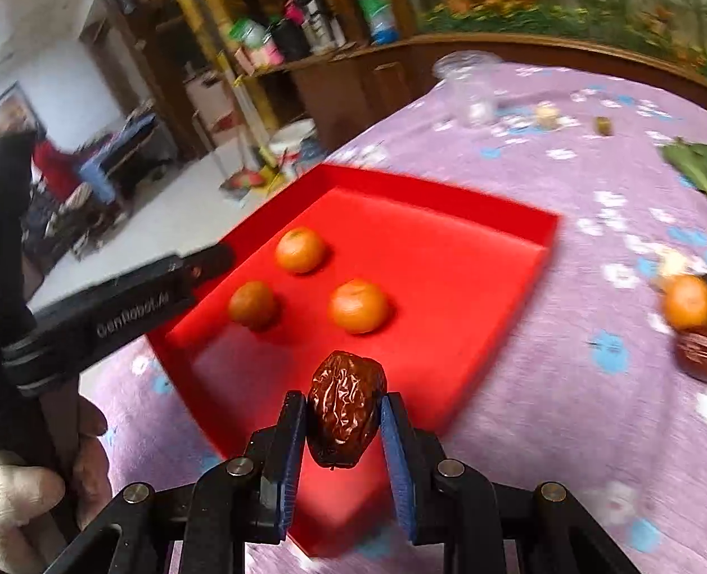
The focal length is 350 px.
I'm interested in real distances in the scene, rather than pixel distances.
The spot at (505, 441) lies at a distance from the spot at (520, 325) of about 71 millimeters.
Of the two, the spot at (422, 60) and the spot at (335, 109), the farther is the spot at (335, 109).
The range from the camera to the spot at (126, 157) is 2789 millimeters.
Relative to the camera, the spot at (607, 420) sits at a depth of 132 millimeters.
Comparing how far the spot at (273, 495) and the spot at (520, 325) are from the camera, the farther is the spot at (520, 325).
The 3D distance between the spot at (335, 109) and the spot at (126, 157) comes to 2584 millimeters.
